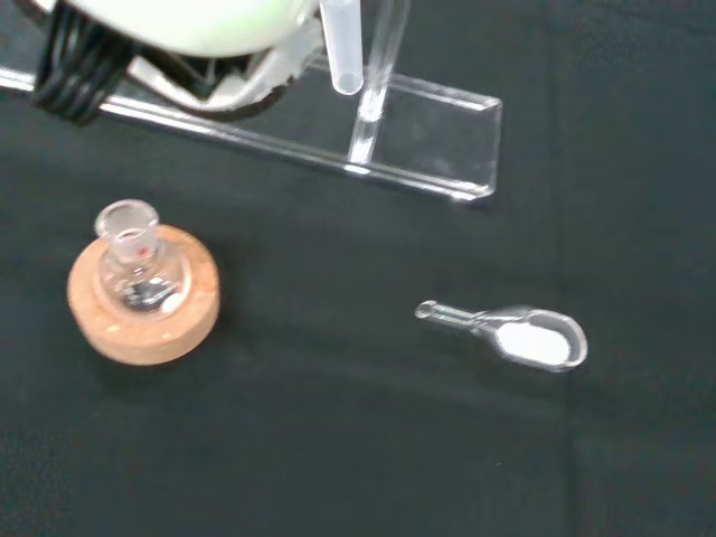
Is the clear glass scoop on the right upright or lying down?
Lying down
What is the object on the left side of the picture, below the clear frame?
It is a small clear glass flask sitting in a round wooden stand.
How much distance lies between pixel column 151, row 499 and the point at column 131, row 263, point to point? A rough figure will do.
About 124 millimeters
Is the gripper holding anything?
No, nothing can be seen held in the gripper.
